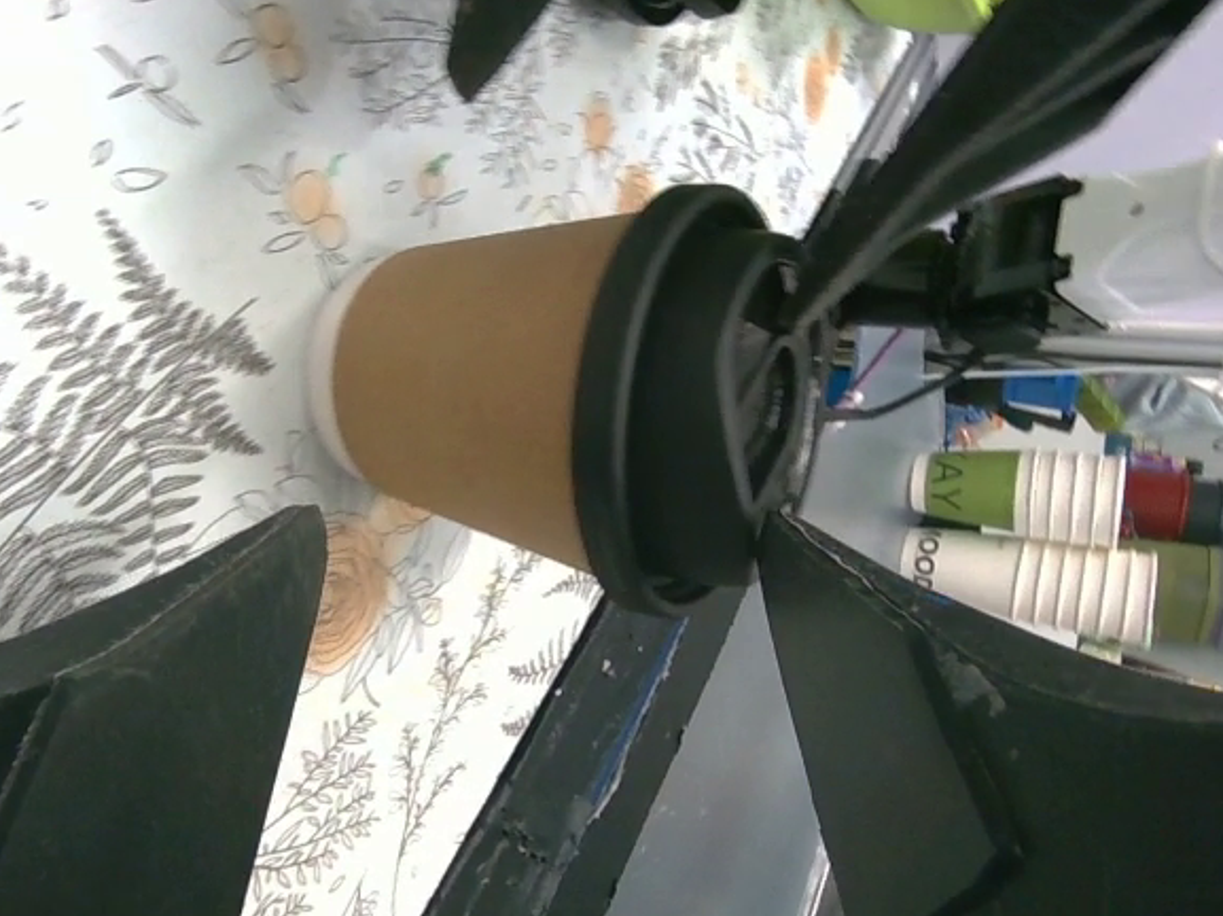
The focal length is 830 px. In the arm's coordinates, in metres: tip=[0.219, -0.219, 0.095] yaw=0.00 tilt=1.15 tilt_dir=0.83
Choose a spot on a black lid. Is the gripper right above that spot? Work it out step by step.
Black lid: pixel (700, 399)
Going straight down, the gripper lands at: (541, 530)
Error right in the picture: about 0.003 m
Error up in the picture: about 0.025 m
Picture right, in the arm's axes = (cos(yaw), sin(yaw)) = (cos(0.00), sin(0.00)) = (1.000, 0.000)
Picture up, in the arm's axes = (-sin(yaw), cos(yaw)) = (0.000, 1.000)
Move = error right * picture right + error up * picture up = 0.003 * (1.000, 0.000) + 0.025 * (0.000, 1.000) = (0.003, 0.025) m
Goal = tip + move = (0.219, -0.219) + (0.003, 0.025) = (0.222, -0.194) m
Length of the move = sqrt(0.003^2 + 0.025^2) = 0.025 m
Lined up (within 0.02 m)? 0.025 >= 0.02, so no
